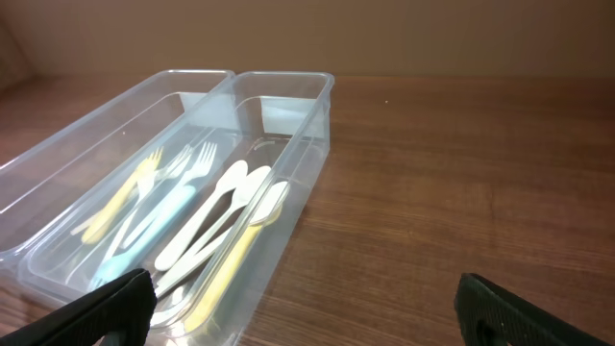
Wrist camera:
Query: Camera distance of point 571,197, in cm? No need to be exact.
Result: 31 centimeters.
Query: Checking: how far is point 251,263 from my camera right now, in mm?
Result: About 233 millimeters.
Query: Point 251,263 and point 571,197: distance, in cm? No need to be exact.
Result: roughly 32 centimeters
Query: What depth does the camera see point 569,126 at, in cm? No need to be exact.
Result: It's roughly 40 centimeters from the lens.
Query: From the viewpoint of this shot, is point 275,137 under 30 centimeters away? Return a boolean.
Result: false
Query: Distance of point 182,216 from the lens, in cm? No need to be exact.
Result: Somewhere near 35 centimeters.
